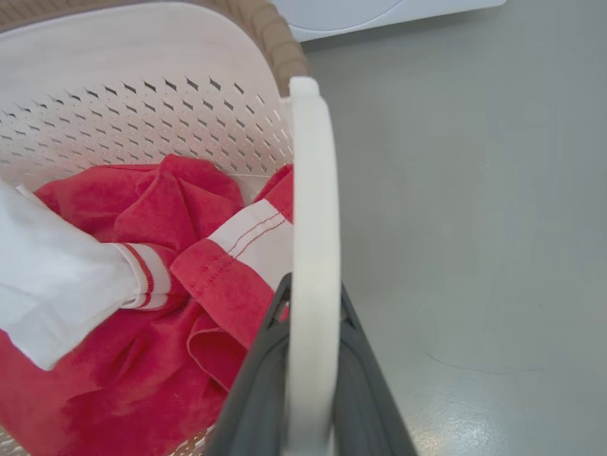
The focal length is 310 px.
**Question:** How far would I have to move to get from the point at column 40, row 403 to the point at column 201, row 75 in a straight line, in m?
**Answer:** ~0.176 metres

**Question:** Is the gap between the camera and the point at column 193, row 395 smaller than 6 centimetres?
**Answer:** no

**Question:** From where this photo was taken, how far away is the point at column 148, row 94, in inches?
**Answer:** ~6.1 inches

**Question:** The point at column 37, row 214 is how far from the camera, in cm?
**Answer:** ~15.3 centimetres

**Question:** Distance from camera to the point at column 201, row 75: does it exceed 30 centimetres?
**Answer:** no

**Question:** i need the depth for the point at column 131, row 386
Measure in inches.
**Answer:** ~5.8 inches

